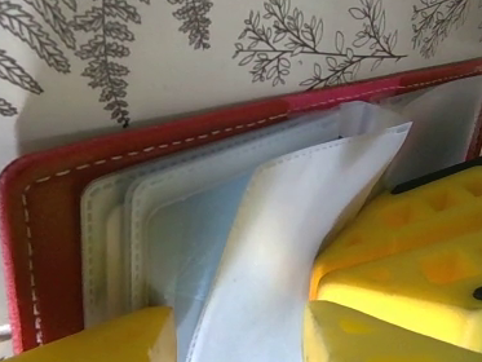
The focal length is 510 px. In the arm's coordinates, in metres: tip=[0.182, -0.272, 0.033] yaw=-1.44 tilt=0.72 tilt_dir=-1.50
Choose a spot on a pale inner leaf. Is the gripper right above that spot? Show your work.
Pale inner leaf: at (291, 223)
Spot straight below the gripper: (199, 292)
Error right in the picture ≈ 0.026 m
Error up in the picture ≈ 0.005 m
Picture right, in the arm's axes = (cos(yaw), sin(yaw)) = (cos(-1.44), sin(-1.44)) = (0.130, -0.991)
Picture up, in the arm's axes = (-sin(yaw), cos(yaw)) = (0.991, 0.130)
Move = error right × picture right + error up × picture up = 0.026 × (0.130, -0.991) + 0.005 × (0.991, 0.130) = (0.008, -0.025) m
Target = tip + move = (0.182, -0.272) + (0.008, -0.025) = (0.190, -0.297) m
Length of the move = √(0.008² + (-0.025)²) = 0.026 m
Lined up (within 0.02 m)? 0.026 ≥ 0.02, so no
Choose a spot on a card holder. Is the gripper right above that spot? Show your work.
Card holder: at (47, 208)
Spot straight below the gripper: (199, 292)
Error right in the picture ≈ -0.023 m
Error up in the picture ≈ 0.030 m
Picture right, in the arm's axes = (cos(yaw), sin(yaw)) = (cos(-1.44), sin(-1.44)) = (0.130, -0.991)
Picture up, in the arm's axes = (-sin(yaw), cos(yaw)) = (0.991, 0.130)
Move = error right × picture right + error up × picture up = -0.023 × (0.130, -0.991) + 0.030 × (0.991, 0.130) = (0.027, 0.027) m
Target = tip + move = (0.182, -0.272) + (0.027, 0.027) = (0.209, -0.245) m
Length of the move = √(0.027² + 0.027²) = 0.038 m
Lined up (within 0.02 m)? 0.038 ≥ 0.02, so no
